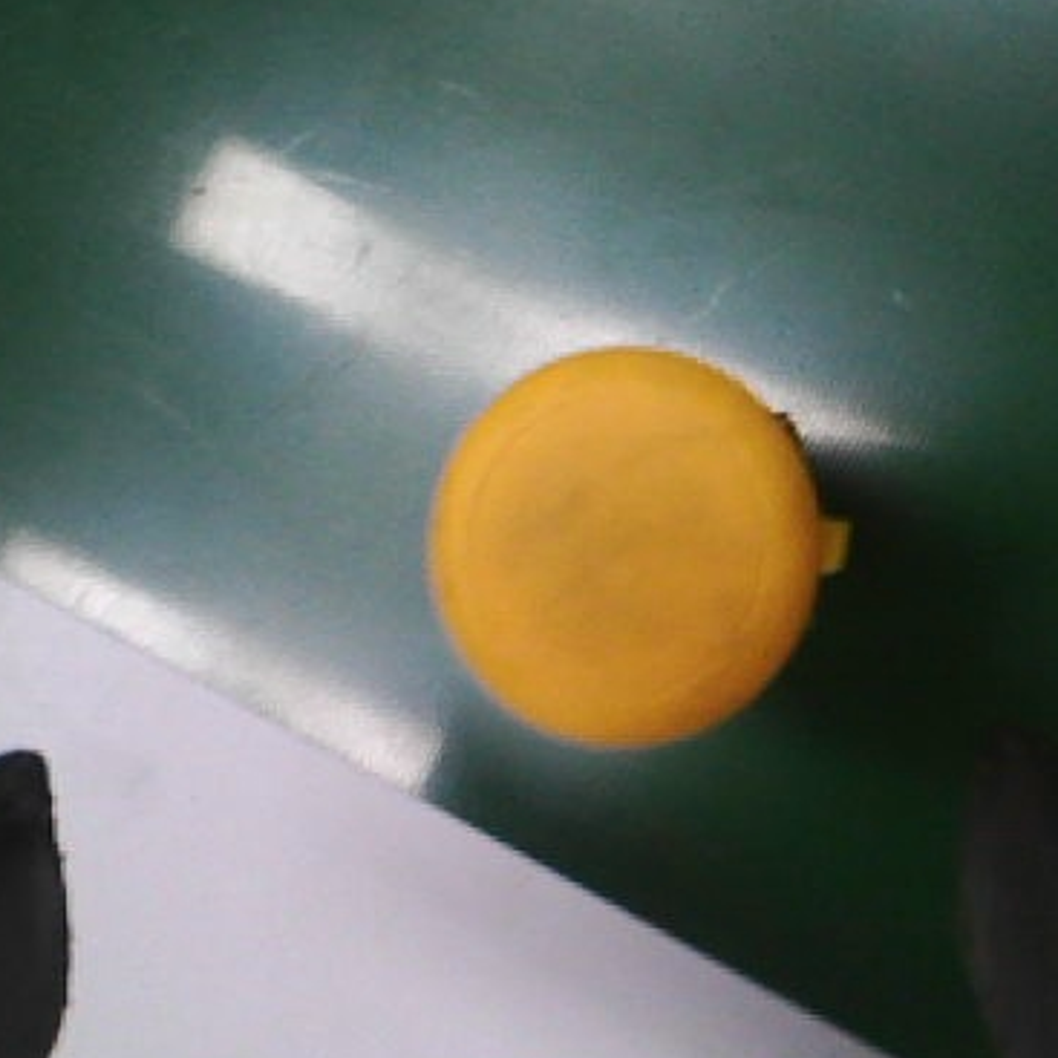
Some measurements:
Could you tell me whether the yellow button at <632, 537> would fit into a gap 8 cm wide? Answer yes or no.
Yes

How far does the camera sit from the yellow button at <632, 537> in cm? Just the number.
12.2

